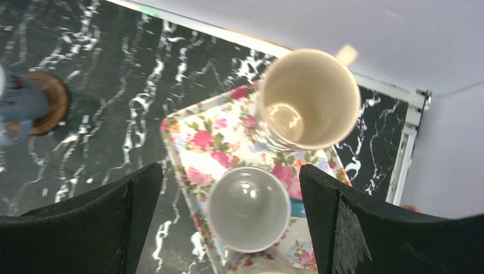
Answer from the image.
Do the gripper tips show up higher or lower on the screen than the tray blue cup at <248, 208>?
Higher.

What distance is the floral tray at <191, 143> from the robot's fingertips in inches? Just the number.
8.2

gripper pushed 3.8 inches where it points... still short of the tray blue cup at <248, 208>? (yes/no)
No.

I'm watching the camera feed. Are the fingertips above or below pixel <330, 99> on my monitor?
Below.

